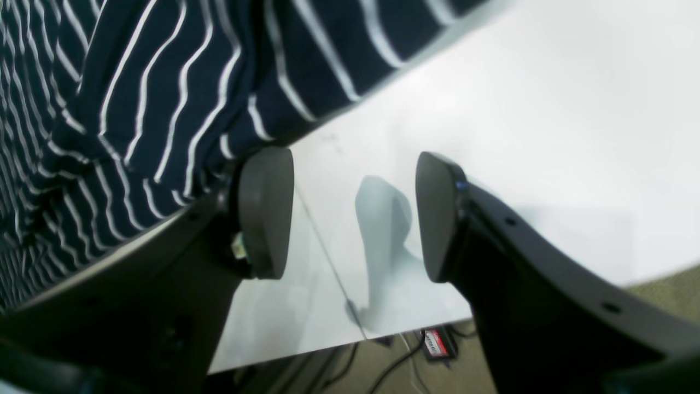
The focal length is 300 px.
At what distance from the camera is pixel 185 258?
0.067m

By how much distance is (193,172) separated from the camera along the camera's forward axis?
7.55 inches

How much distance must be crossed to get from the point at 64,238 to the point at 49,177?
6.3 cm

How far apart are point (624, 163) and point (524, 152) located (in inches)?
1.48

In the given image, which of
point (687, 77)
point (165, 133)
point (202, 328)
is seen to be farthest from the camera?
point (165, 133)

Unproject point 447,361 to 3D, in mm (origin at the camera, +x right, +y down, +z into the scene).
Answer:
(271, 462, 841)

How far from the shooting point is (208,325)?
76 millimetres

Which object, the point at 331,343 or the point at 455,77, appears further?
the point at 331,343

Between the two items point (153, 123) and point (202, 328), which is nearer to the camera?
point (202, 328)

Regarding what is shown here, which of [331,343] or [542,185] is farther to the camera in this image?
[331,343]

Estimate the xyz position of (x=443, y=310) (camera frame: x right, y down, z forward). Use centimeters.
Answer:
(5.0, 6.1, 16.3)

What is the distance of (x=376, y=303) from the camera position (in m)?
0.177

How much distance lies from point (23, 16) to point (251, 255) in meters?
0.369

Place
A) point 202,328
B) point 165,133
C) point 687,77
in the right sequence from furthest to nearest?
point 165,133 > point 687,77 > point 202,328

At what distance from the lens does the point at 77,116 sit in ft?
0.695

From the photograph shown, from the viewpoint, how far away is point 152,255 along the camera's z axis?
0.065 m

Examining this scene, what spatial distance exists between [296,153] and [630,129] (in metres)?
0.158

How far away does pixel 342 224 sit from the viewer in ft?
0.578

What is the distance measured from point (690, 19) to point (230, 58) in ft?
0.638

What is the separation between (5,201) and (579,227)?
0.529 meters

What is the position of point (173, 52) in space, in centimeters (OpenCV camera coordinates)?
(-10.1, -8.2, 16.9)

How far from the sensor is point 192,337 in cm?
7.1

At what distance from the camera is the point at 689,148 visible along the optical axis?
0.115 metres
